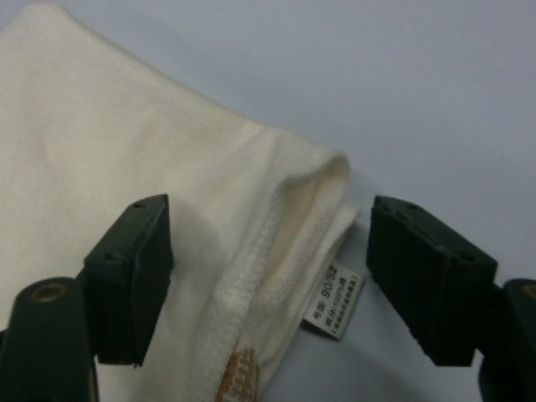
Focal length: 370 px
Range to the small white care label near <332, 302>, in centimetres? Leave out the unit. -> 10.2
